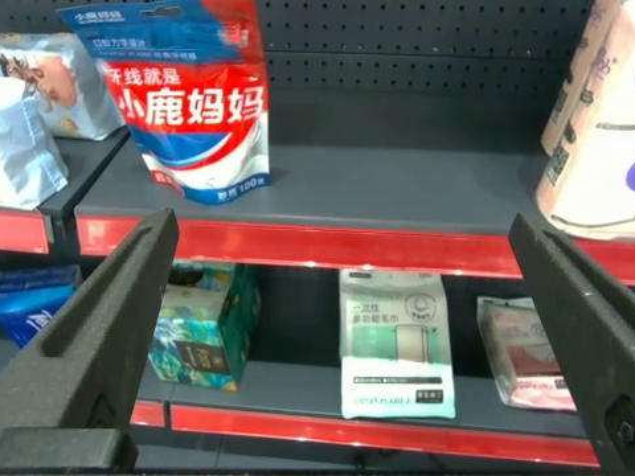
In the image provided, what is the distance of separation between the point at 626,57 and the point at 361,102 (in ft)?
1.07

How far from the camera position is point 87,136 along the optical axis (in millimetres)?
493

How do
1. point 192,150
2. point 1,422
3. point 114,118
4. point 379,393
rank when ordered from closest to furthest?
point 1,422, point 192,150, point 114,118, point 379,393

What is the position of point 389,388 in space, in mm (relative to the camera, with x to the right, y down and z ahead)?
(106, 224, 650)

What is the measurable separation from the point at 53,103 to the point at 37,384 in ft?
1.63

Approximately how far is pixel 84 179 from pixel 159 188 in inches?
3.13

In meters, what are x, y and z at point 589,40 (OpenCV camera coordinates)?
(0.224, -0.163, 0.366)

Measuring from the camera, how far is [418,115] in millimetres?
566

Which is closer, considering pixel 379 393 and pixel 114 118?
pixel 114 118

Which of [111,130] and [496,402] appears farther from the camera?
[496,402]

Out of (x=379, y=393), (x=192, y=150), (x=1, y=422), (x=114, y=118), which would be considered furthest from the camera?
(x=379, y=393)

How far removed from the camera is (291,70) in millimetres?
601

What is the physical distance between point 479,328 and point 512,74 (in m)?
0.43

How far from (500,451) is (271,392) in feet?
1.17

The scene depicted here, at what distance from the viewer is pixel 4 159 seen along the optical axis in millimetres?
379

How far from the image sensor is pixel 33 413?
0.07m

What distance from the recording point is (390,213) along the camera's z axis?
0.41 m

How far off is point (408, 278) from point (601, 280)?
63.1 cm

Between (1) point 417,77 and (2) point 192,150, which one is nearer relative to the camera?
(2) point 192,150

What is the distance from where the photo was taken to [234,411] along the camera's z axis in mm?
651

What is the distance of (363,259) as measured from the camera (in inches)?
16.05

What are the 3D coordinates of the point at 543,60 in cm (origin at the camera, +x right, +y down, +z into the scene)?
(29.0, -22.9, 57.1)

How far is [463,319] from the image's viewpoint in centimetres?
79.6
